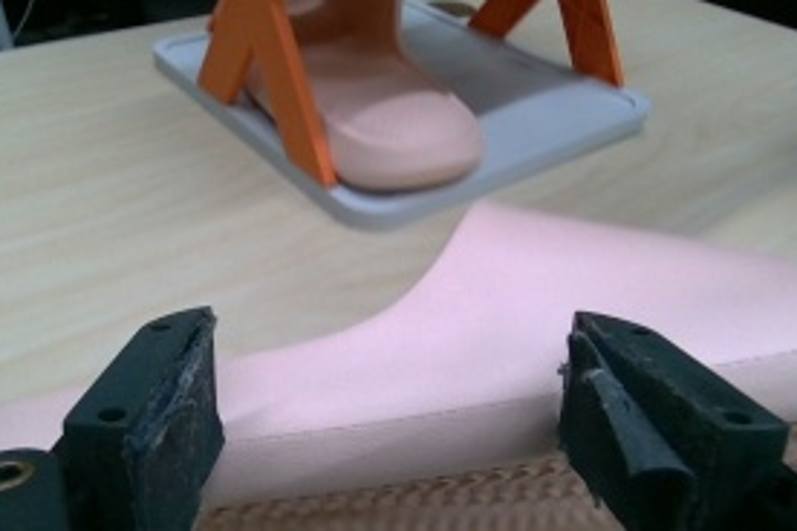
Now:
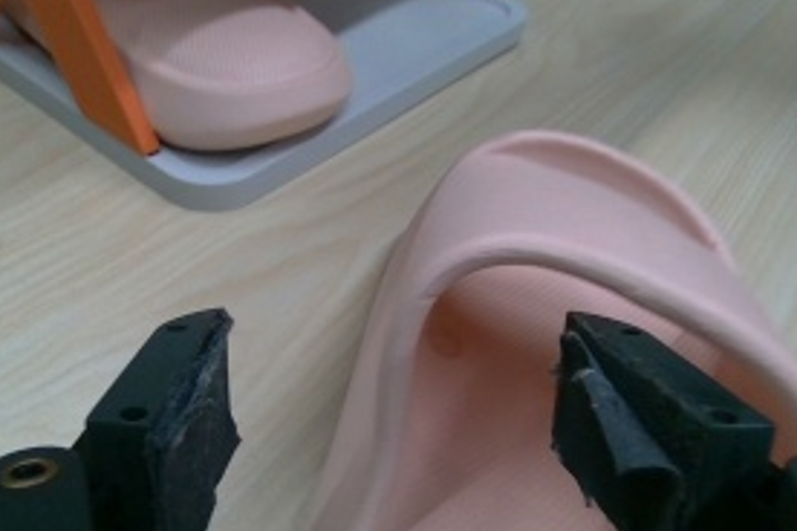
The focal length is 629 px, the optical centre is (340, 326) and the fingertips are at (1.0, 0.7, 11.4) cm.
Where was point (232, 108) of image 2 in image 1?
[391, 160]
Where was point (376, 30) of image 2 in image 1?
[515, 112]
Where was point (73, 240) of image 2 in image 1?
[269, 239]
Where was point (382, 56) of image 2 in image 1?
[516, 132]
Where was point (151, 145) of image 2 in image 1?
[331, 182]
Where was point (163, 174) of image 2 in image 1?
[336, 202]
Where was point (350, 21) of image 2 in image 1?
[493, 105]
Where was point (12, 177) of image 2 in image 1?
[235, 195]
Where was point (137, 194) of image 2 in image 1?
[316, 215]
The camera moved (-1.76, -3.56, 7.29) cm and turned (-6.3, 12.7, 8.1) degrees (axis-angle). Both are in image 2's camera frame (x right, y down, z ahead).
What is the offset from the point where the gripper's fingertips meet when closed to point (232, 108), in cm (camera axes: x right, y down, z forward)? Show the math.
Same point in image 1: (391, 160)
Lens distortion: small
Corrected for the turn = (391, 160) rotated by (6.3, -12.7, -8.1) degrees = (220, 85)
Parallax in y = 85 − 108 = -23 px
Pixels from centre = 85 − 326 = -241 px
Depth = (focal length × move down − pixels from centre × move ahead) / parallax = (629 × (-3.56) − (-241) × 7.29) / (-23) = (-2239.24 − (-1756.89)) / (-23) = -482.35 / (-23) = 21.0 cm
Right of the camera = (x − centre x) × depth / focal length = (232 − 340) × 21.0 / 629 = -3.6 cm
Down from the camera = (y − centre y) × depth / focal length = (108 − 326) × 21.0 / 629 = -7.3 cm
Offset = (right, down, depth) − fingertips = (-3.6, -7.3, 21.0) − (1.0, 0.7, 11.4) = (-4.6, -8.0, 9.6) cm
Would closing now pinch that exact spot? no
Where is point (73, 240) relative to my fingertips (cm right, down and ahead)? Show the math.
Same point in image 1: (269, 239)
Lens distortion: small
Corrected for the turn = (269, 239) rotated by (6.3, -12.7, -8.1) degrees = (101, 182)
Parallax in y = 182 − 240 = -58 px
Pixels from centre = 182 − 326 = -144 px
Depth = (focal length × move down − pixels from centre × move ahead) / parallax = (629 × (-3.56) − (-144) × 7.29) / (-58) = (-2239.24 − (-1049.76)) / (-58) = -1189.48 / (-58) = 20.5 cm
Right of the camera = (x − centre x) × depth / focal length = (73 − 340) × 20.5 / 629 = -8.7 cm
Down from the camera = (y − centre y) × depth / focal length = (240 − 326) × 20.5 / 629 = -2.8 cm
Offset = (right, down, depth) − fingertips = (-8.7, -2.8, 20.5) − (1.0, 0.7, 11.4) = (-9.7, -3.5, 9.1) cm
Would closing now pinch that exact spot? no
